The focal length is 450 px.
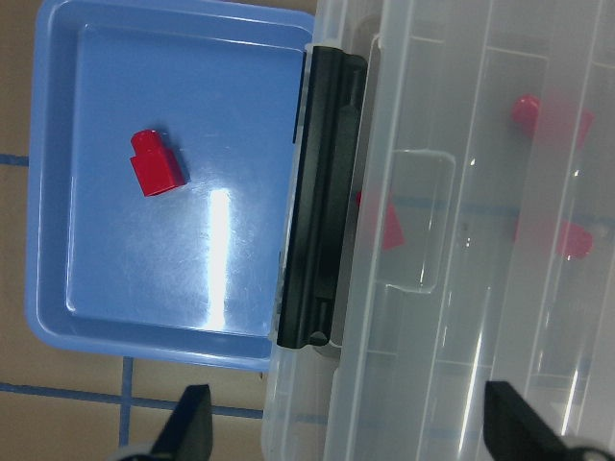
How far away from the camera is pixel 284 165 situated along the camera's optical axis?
427mm

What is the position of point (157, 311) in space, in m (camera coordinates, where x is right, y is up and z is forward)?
(-0.153, -0.079, 0.446)

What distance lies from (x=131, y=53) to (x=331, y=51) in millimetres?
255

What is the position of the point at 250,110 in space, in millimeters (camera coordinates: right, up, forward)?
(-56, 115, 421)

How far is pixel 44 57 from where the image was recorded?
1.286 ft

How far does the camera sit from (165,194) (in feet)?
1.417

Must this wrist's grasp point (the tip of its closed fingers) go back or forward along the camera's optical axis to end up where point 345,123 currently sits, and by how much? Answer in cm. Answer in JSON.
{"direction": "forward", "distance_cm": 9.5}

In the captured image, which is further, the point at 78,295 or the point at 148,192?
the point at 78,295

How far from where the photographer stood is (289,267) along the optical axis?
0.263 m

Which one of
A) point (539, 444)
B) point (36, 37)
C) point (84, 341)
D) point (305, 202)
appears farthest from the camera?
point (84, 341)

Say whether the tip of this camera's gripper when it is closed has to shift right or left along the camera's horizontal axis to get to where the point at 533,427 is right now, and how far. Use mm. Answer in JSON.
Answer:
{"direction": "right", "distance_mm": 45}

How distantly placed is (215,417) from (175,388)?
0.051 meters

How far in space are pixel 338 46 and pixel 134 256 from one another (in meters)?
0.298

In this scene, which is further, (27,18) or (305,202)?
(27,18)

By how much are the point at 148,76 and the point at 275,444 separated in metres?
0.337

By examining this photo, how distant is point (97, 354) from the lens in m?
0.452

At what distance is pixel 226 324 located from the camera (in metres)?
0.447

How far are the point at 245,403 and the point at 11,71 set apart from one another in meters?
0.394

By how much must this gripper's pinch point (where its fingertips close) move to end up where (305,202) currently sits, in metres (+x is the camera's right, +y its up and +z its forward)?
(-0.015, 0.075, 0.096)

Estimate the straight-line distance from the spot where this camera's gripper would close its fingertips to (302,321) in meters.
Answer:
0.105

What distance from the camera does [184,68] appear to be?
0.416m

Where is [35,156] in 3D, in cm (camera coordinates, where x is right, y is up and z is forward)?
(-24.9, 6.9, 40.2)

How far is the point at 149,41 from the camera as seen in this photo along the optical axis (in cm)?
41.3

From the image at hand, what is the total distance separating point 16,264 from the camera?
441 millimetres

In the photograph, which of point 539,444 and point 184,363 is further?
point 184,363

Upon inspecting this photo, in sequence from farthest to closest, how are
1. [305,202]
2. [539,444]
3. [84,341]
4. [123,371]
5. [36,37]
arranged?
[123,371] > [84,341] > [36,37] > [305,202] > [539,444]

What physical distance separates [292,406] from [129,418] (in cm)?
26.7
